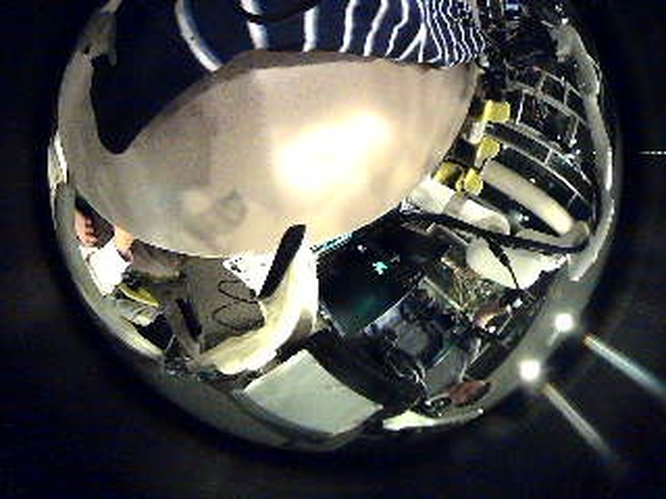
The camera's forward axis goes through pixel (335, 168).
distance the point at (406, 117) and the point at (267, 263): about 13.2 inches
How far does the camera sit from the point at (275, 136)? about 5.0 inches
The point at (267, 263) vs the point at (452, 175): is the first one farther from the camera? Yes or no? no
